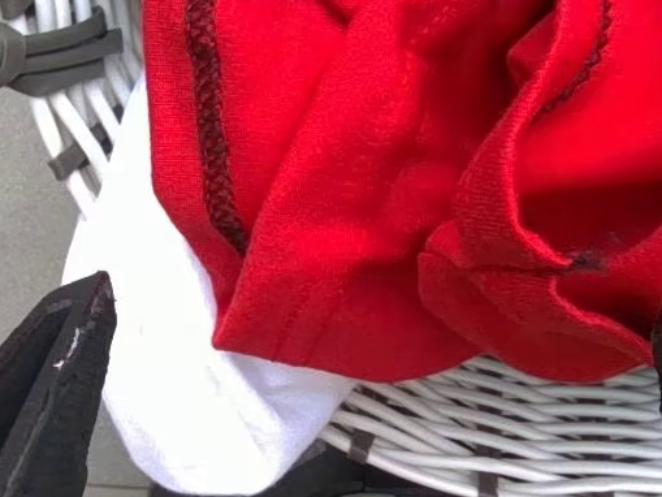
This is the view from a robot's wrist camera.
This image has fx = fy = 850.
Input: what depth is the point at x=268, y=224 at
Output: roughly 17.0 centimeters
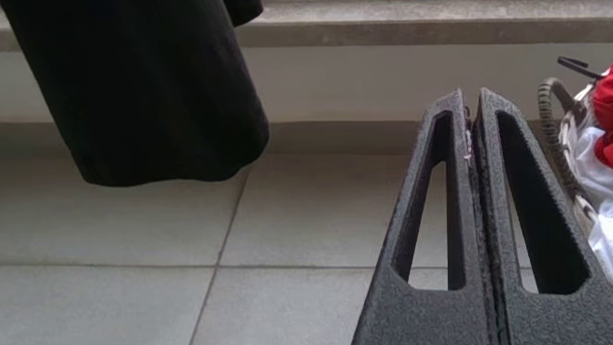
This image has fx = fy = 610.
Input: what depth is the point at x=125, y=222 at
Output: roughly 106.4 centimeters
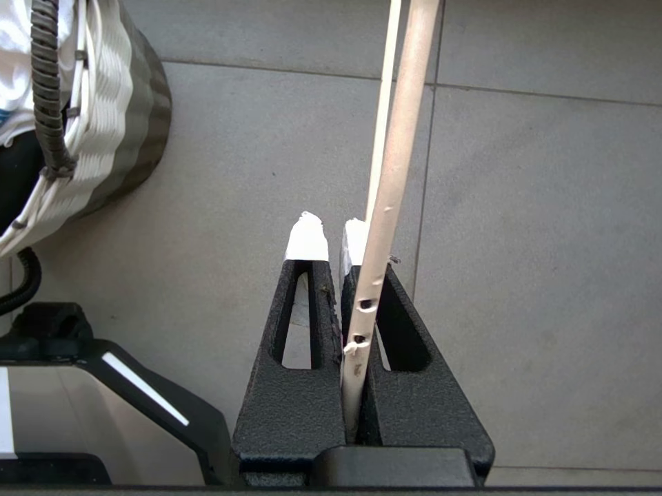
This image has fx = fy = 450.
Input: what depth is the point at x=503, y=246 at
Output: roughly 72.1 centimeters
